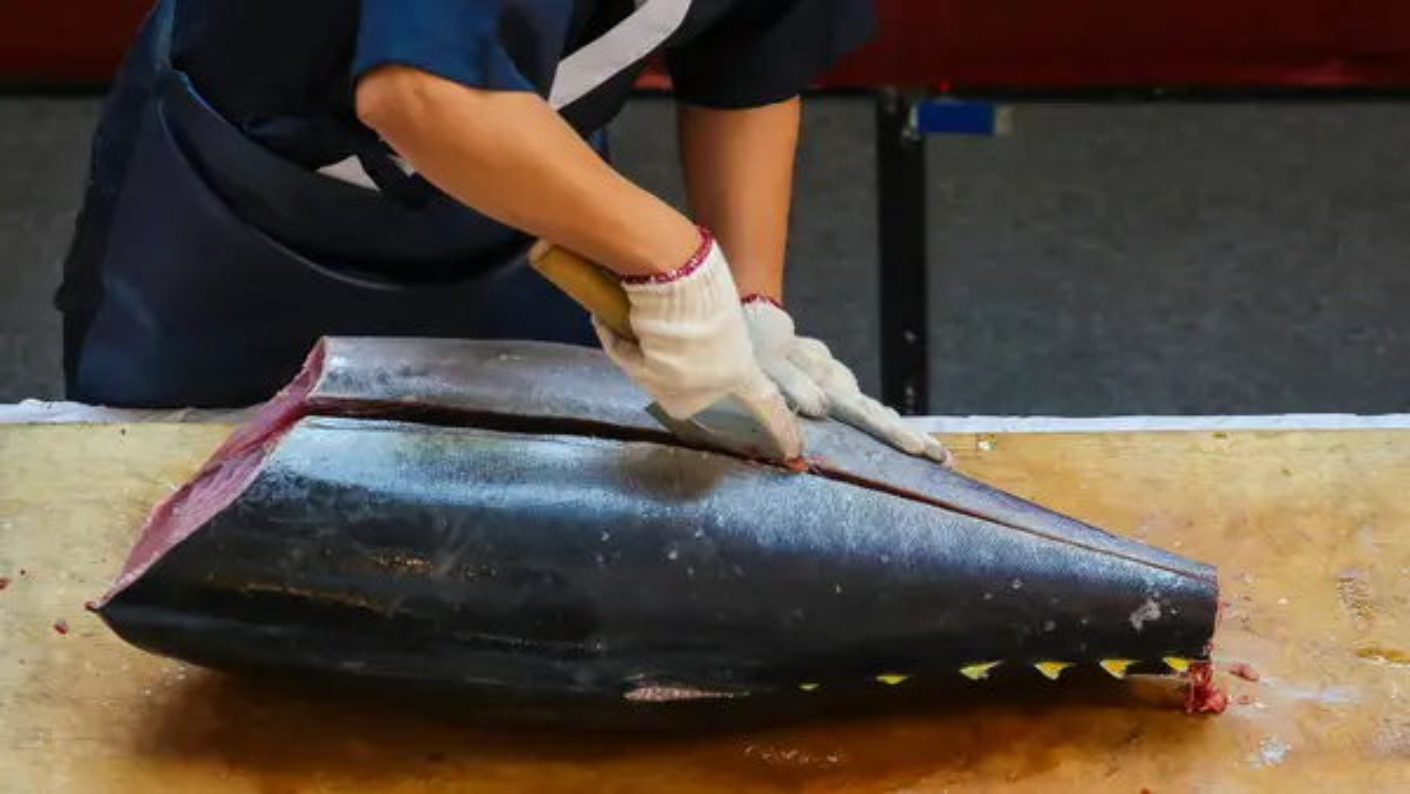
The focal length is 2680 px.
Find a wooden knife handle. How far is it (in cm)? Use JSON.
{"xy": [586, 285], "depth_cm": 178.6}
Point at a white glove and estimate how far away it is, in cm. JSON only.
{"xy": [696, 346], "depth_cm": 178.2}
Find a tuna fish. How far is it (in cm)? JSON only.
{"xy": [621, 546], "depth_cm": 175.4}
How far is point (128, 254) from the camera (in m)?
2.221
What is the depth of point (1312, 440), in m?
2.132
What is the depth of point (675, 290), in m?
1.776
